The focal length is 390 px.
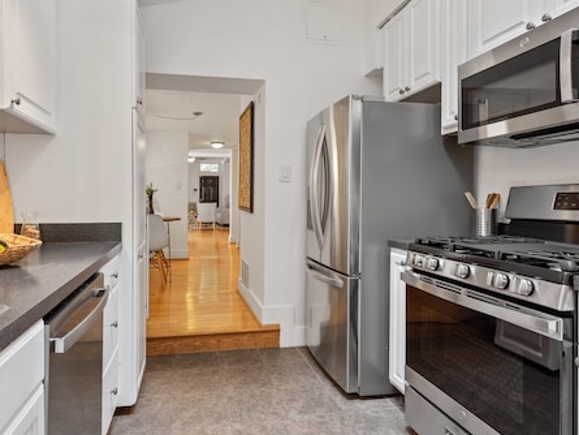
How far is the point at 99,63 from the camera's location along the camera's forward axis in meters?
1.85

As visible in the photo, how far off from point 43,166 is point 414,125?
1.98m

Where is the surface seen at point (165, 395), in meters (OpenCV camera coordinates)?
(-0.71, 1.00, 2.20)

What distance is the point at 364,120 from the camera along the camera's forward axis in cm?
221

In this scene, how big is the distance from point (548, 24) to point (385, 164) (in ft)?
3.02

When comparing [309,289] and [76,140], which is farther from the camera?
[309,289]

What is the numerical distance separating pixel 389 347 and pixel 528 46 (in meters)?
1.56

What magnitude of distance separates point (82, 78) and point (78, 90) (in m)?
0.06

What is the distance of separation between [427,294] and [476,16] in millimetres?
1343

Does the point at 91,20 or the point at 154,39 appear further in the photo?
the point at 154,39

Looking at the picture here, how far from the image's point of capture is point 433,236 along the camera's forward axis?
2.30m

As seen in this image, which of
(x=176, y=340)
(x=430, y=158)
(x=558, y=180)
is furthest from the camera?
(x=176, y=340)

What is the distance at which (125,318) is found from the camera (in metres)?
1.93

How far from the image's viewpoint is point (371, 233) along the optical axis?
7.39 feet

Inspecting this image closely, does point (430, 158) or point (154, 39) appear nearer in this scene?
point (430, 158)

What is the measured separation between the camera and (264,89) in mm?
3020

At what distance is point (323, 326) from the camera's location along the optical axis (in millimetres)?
2613

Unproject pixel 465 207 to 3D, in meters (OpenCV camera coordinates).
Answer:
(0.99, -0.06, 2.38)

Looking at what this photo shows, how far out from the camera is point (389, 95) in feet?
9.17

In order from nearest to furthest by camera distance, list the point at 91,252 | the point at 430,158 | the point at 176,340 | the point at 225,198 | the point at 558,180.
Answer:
1. the point at 91,252
2. the point at 558,180
3. the point at 430,158
4. the point at 176,340
5. the point at 225,198

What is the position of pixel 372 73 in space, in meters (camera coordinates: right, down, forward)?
(0.63, -1.12, 3.12)

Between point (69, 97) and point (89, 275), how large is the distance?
1032mm

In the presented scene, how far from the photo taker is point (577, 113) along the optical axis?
1462 mm
